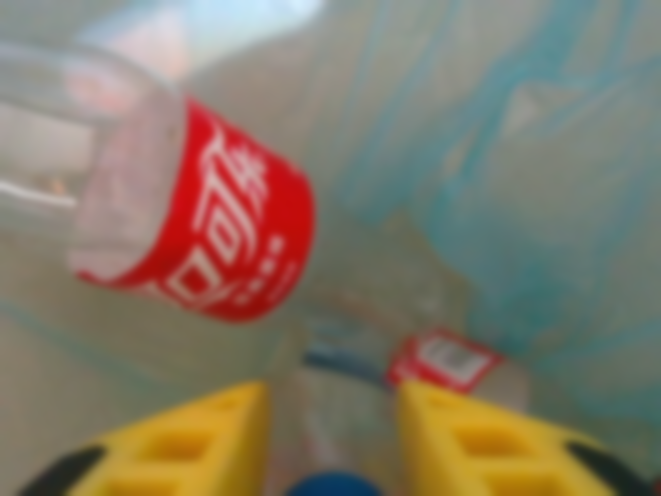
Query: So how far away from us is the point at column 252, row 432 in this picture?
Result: It's about 7.8 cm away.
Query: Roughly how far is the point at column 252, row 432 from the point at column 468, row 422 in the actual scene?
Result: Close to 4.0 cm.
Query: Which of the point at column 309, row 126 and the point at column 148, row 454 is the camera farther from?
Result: The farther one is the point at column 309, row 126.
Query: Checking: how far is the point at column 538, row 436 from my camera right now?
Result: Roughly 6.5 cm from the viewpoint.
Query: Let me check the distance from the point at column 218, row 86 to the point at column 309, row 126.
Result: ~7.5 cm
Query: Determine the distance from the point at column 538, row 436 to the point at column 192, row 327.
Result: About 27.5 cm.
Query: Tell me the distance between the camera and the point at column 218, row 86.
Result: It's 30.5 cm away.
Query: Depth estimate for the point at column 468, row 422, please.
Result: Somewhere near 7.0 cm.
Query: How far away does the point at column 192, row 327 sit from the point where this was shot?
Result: It's about 30.4 cm away.
